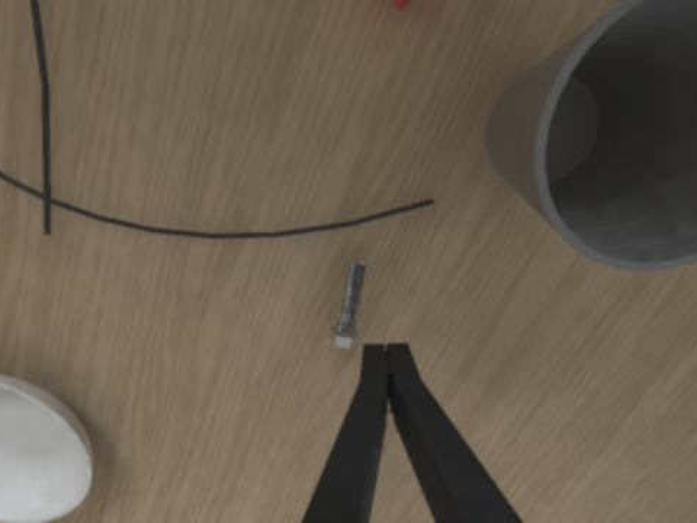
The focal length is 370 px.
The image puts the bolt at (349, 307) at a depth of twenty-one centimetres.
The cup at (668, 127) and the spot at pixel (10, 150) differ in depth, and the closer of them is the cup at (668, 127).
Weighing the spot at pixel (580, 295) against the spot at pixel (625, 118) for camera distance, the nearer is the spot at pixel (625, 118).
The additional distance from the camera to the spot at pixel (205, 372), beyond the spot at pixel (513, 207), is five centimetres.
